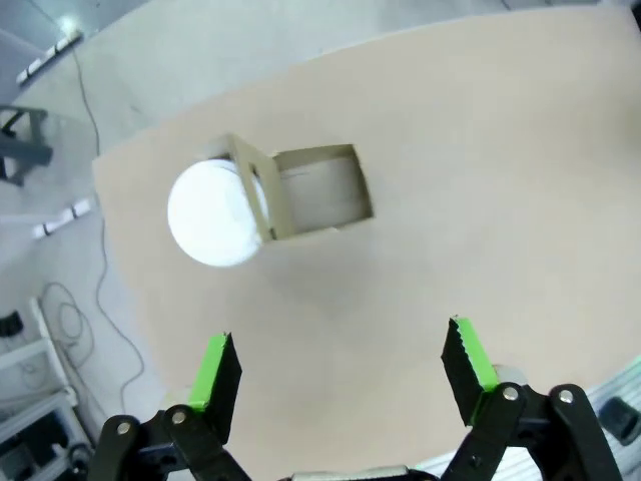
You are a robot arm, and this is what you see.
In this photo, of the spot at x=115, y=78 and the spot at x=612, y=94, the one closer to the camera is the spot at x=612, y=94.
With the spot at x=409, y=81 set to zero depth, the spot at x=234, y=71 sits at 94 cm.
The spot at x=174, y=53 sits 140 cm from the camera.
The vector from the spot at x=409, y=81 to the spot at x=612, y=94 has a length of 35 cm.
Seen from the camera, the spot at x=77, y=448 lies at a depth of 126 cm.
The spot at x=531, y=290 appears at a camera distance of 44 cm.
